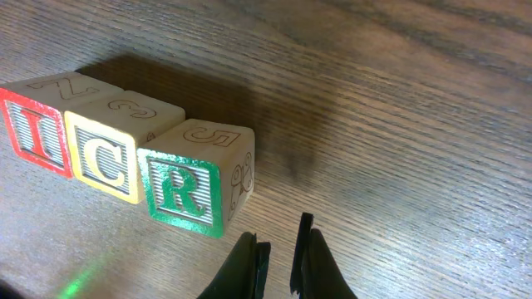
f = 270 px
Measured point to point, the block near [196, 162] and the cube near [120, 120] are 3 cm apart.
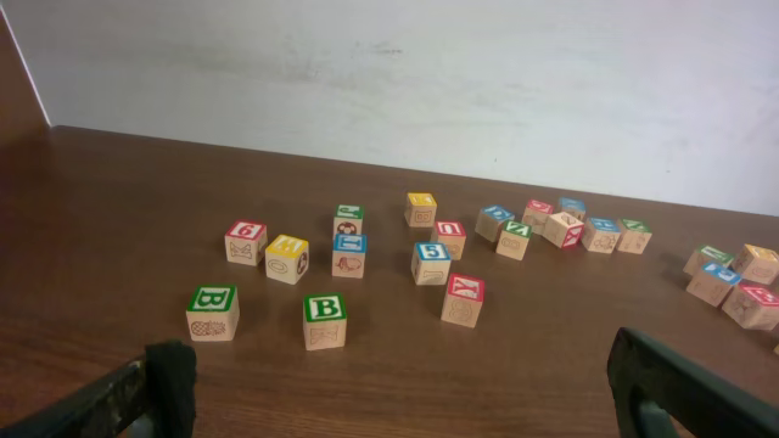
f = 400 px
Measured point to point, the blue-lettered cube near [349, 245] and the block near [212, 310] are 13 cm apart.
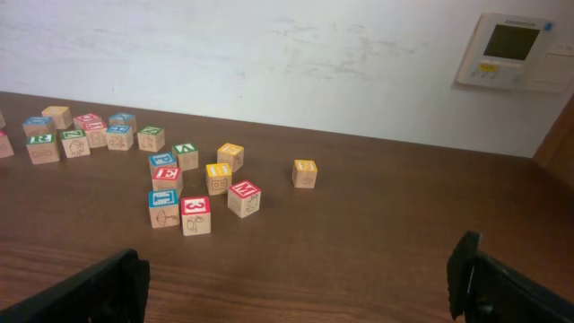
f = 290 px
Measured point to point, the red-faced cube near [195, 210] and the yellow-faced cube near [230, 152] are 13 cm apart.
